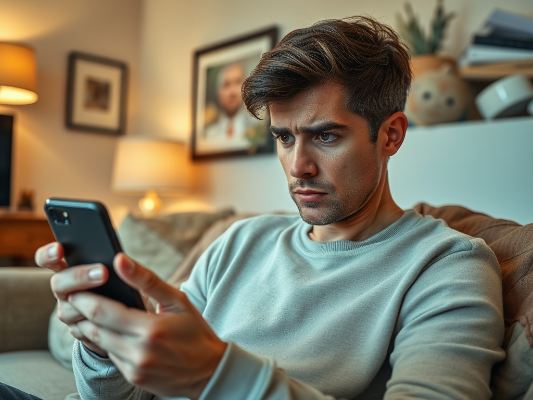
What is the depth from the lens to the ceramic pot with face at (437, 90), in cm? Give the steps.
Edge pixels: (435, 55), (435, 124)
True size parallel to the image plane ≈ 24.3 cm
Apparent size = 124 − 55 = 69 px
Focal length ≈ 530 px
Distance from the camera = focal length × true size ÷ apparent size = 530 × 24.3 ÷ 69 = 186.7 cm
